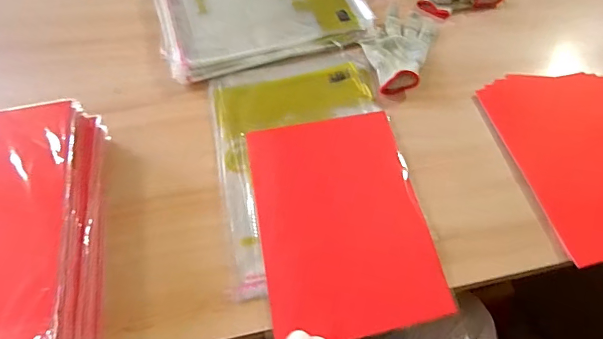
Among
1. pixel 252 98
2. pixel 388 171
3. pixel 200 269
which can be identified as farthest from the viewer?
pixel 252 98

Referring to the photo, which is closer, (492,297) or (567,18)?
(567,18)

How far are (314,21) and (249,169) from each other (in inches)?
12.05

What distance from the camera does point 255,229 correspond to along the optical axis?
51.7 centimetres

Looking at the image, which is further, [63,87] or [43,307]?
[63,87]

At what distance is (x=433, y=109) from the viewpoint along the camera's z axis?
1.986 ft

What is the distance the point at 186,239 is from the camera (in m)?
0.51

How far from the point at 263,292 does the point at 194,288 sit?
0.261 feet

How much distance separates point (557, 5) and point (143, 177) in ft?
2.67

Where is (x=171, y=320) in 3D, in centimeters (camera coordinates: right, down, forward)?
(-13.9, 16.3, 47.5)

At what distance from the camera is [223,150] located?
0.57 metres

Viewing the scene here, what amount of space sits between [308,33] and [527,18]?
43.7 cm

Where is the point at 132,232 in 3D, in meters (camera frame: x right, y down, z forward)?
(-0.198, 0.073, 0.514)

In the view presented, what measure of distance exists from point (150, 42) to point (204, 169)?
258 millimetres

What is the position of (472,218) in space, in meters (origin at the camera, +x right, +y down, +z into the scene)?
(0.224, 0.064, 0.507)

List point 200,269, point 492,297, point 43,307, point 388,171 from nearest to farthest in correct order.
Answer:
1. point 43,307
2. point 200,269
3. point 388,171
4. point 492,297

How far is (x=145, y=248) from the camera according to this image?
508mm

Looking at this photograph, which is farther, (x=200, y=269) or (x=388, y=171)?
(x=388, y=171)

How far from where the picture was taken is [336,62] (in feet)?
2.12

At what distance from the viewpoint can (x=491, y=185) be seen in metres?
0.52

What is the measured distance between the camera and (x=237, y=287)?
485 mm

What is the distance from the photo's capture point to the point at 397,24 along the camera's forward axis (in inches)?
26.70

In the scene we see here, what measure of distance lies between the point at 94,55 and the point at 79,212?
0.32 metres
